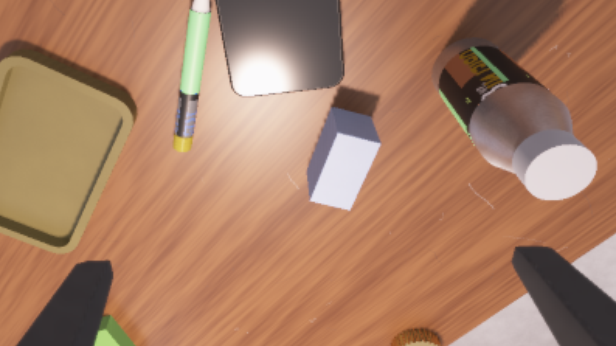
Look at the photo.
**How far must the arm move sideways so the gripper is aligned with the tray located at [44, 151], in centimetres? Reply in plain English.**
I need to move sideways to line up with the tray located at [44, 151], and the move is 16.1 centimetres left.

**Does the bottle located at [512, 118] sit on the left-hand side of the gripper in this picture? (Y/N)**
N

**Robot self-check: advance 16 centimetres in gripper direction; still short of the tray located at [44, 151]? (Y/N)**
Y

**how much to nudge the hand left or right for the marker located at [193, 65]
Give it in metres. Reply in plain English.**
Centering the tool tip on the marker located at [193, 65] calls for a sideways translation of 0.047 metres left.

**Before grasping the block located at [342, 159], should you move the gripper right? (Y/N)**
Y

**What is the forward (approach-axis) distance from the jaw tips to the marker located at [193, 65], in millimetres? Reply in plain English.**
Counting only the direction the gripper points, the marker located at [193, 65] is ahead of the jaw tips by 212 millimetres.

